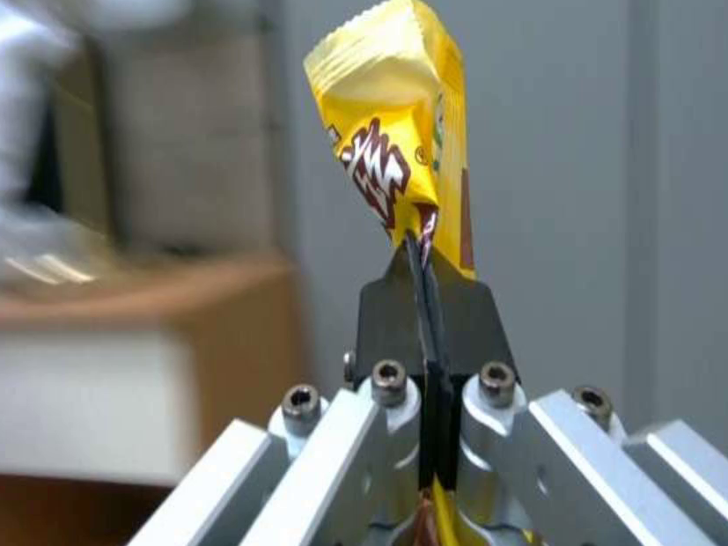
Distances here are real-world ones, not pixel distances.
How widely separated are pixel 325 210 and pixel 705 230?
1.845 feet

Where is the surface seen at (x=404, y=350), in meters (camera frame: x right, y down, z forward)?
(0.010, 0.014, 0.104)

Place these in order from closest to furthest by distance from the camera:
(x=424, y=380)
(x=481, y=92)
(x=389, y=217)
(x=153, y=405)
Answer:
(x=424, y=380), (x=389, y=217), (x=153, y=405), (x=481, y=92)

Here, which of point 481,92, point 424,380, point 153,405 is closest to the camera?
point 424,380

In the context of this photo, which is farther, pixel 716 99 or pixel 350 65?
pixel 716 99

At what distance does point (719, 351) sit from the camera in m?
0.538

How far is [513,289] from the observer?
2.100 ft

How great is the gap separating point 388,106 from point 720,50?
2.011 feet

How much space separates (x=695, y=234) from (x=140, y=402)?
72.3 cm

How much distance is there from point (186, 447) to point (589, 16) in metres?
0.675

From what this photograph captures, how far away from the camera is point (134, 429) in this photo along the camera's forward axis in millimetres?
528

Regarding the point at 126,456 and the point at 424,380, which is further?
the point at 126,456

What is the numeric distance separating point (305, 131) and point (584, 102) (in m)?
0.444

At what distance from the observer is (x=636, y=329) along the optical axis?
57.6cm

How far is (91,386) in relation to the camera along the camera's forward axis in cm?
54.1

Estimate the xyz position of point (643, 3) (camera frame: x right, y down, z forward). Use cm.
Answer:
(37.7, -27.3, 55.6)

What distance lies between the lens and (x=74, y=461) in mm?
565

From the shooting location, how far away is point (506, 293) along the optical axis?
646 mm

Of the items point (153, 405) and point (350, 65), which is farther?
point (153, 405)

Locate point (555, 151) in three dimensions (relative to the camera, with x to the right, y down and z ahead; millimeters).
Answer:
(278, -134, 608)

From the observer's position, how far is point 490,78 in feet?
2.097

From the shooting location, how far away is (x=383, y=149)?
5.58 inches

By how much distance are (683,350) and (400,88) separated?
60.2cm
